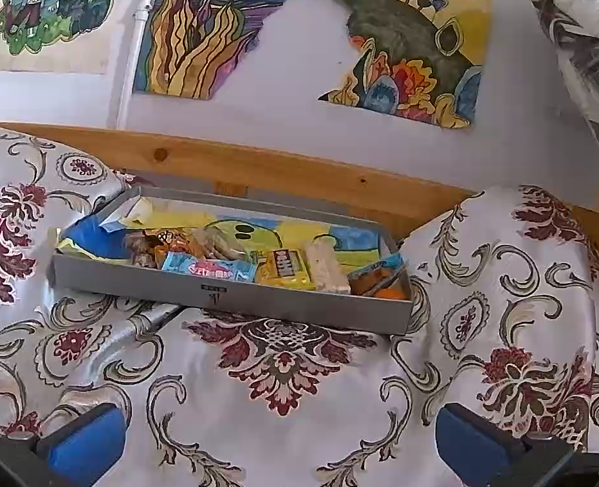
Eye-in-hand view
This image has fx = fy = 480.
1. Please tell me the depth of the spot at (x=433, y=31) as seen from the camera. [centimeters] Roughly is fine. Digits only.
68
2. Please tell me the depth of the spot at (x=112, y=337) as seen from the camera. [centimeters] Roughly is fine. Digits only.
37
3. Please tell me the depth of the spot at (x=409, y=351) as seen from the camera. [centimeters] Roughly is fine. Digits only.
41
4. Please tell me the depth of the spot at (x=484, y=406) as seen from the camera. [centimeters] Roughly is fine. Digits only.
32
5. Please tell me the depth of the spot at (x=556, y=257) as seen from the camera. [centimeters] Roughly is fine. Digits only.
42
